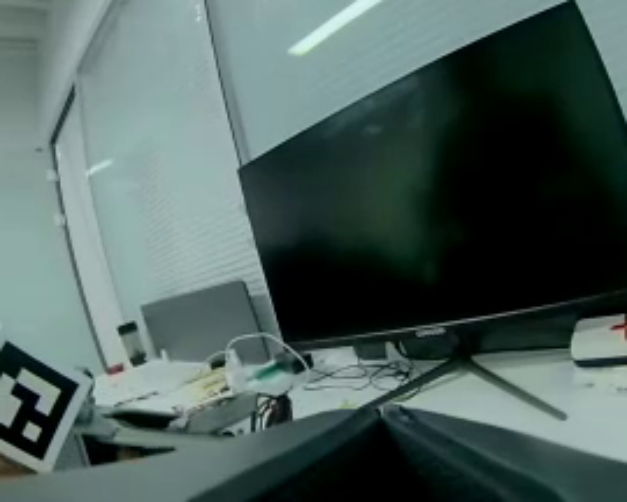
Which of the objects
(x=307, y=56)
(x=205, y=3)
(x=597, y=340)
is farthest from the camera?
(x=205, y=3)

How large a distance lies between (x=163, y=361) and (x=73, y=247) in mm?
1487

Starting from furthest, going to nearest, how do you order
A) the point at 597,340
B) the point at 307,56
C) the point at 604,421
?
1. the point at 307,56
2. the point at 597,340
3. the point at 604,421

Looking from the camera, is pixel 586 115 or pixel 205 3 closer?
pixel 586 115

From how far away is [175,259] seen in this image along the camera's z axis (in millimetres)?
1233

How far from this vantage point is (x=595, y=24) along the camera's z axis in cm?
36.1

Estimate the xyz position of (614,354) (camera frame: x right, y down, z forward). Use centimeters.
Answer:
(34.5, 12.7, 31.2)

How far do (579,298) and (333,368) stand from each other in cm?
53.8

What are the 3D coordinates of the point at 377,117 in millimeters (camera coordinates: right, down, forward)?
(87, -191, 475)

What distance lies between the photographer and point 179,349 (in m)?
1.288

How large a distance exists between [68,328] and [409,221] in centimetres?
270.9

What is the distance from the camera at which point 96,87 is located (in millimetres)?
1601

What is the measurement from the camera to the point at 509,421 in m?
0.360

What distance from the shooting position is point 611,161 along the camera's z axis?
0.294 m

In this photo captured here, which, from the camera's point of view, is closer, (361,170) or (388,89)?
(388,89)

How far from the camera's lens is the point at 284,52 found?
765 millimetres

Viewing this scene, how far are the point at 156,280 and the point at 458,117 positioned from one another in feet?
4.242

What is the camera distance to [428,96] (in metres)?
0.423

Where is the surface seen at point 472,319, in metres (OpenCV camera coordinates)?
(0.207, 0.093, 0.428)

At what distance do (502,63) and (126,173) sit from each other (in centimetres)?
148.2

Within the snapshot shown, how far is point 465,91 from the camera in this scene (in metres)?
0.390

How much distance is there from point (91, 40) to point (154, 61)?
2.694ft

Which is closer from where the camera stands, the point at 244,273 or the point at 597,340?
the point at 597,340
